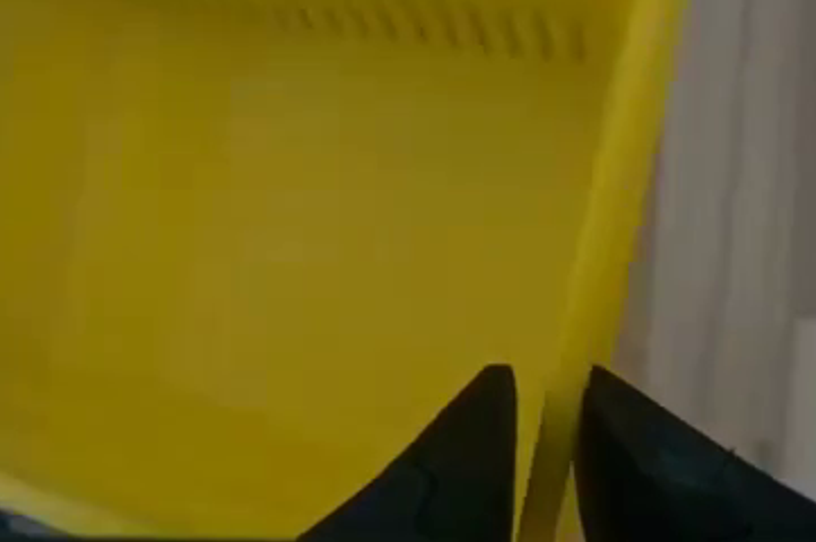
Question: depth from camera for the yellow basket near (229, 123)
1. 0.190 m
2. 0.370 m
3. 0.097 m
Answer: 1. 0.190 m

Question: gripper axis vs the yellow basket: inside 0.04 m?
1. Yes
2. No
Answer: 2. No

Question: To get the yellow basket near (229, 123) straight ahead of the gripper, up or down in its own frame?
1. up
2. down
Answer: 1. up

